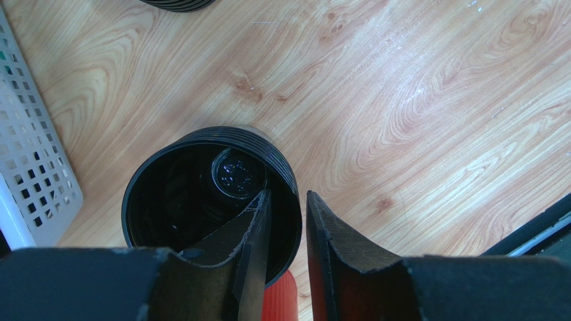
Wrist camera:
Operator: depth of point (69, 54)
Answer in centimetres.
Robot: about 24.1 centimetres
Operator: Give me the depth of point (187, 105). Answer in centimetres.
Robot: about 25.4 centimetres
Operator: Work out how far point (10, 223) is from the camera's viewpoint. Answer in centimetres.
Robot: about 16.5 centimetres
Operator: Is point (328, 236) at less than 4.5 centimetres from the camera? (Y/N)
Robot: N
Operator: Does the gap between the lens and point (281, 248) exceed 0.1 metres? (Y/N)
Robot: Y
